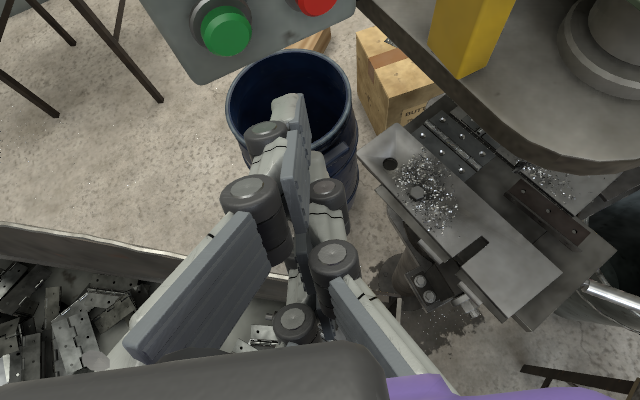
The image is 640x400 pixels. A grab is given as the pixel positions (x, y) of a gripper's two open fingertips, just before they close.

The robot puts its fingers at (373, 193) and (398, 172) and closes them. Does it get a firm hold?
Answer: No

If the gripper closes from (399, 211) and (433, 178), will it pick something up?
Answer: Yes

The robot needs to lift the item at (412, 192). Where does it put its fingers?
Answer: [[398, 187], [436, 201]]

